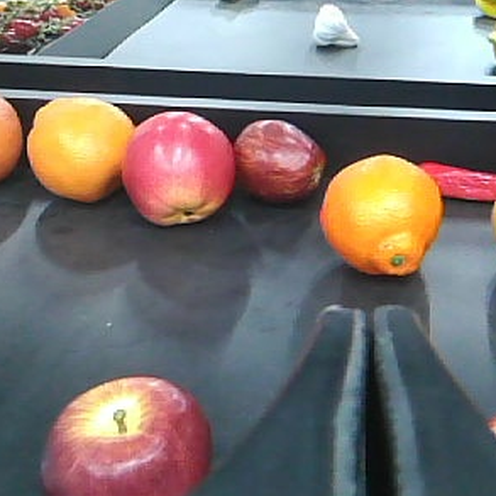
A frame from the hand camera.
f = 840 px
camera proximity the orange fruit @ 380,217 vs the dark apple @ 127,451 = dark apple
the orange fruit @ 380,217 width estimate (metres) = 0.09
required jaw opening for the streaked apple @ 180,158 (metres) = 0.09
